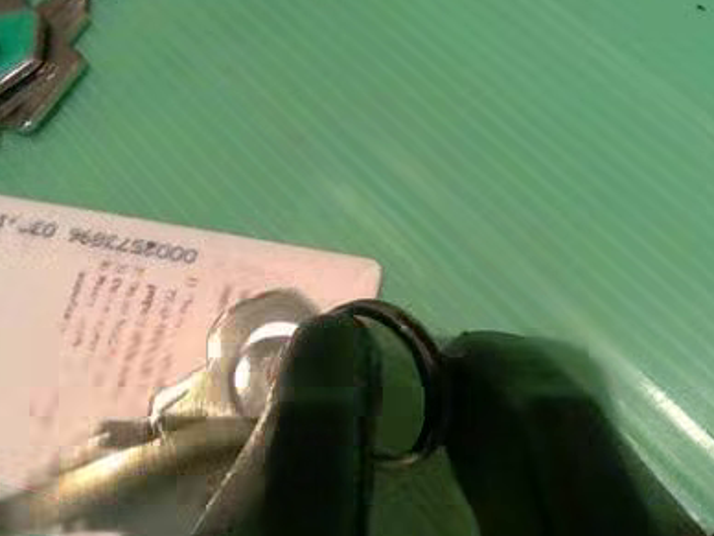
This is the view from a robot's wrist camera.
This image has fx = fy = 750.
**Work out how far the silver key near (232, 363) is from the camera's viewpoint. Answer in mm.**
112 mm

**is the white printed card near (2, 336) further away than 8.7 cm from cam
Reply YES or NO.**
YES

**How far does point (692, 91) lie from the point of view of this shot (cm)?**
12.3 cm

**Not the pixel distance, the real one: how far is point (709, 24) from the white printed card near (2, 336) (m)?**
0.127 m

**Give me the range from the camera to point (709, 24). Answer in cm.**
12.8 cm

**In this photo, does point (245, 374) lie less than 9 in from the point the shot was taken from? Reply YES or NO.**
YES

